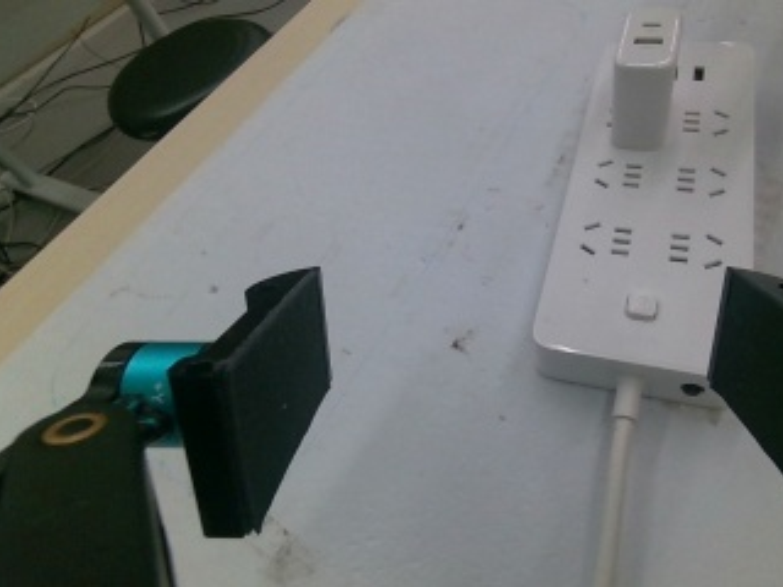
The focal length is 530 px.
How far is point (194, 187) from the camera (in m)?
0.367
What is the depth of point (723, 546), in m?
0.196
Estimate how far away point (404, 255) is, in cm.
30.0
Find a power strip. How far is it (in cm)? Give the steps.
Pixel: (654, 231)
Endpoints: (570, 186), (752, 223)
Span in the image = √((752 − 570)² + (223 − 186)²) = 186 px
Actual span ≈ 8.5 cm
Distance from the camera = focal length × actual span ÷ span in the image = 530 × 8.5 ÷ 186 = 24.2 cm
